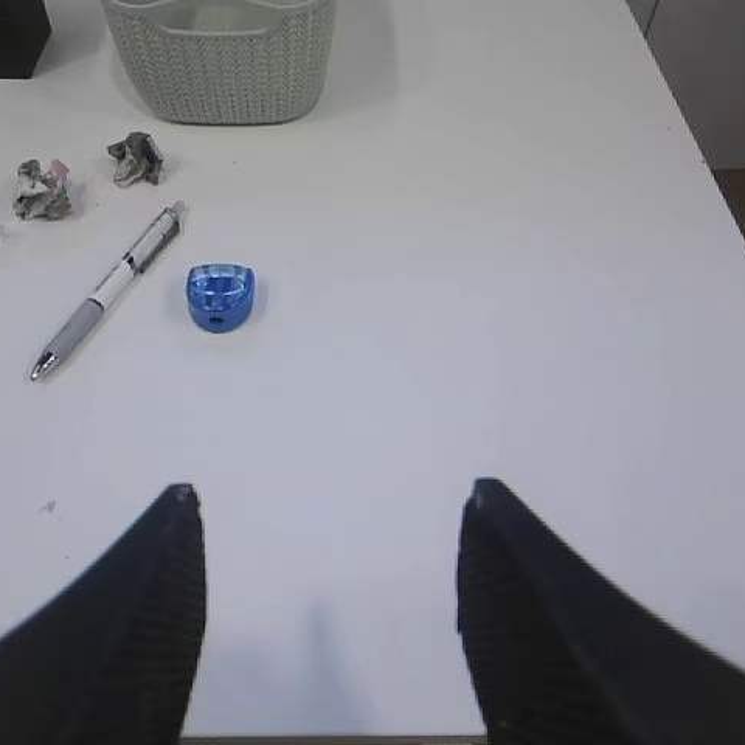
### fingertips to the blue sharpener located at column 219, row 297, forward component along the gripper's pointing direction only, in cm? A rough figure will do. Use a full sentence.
Depth-wise, along the approach, the blue sharpener located at column 219, row 297 lies in front of the fingers by 29 cm.

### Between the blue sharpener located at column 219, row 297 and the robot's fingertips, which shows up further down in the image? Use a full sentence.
In the image, the robot's fingertips appear further down.

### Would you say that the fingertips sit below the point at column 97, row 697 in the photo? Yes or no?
No.

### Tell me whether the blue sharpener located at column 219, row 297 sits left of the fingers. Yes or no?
Yes.

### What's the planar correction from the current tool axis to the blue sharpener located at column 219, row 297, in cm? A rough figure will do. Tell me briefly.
Go 5 cm left and 8 cm down.

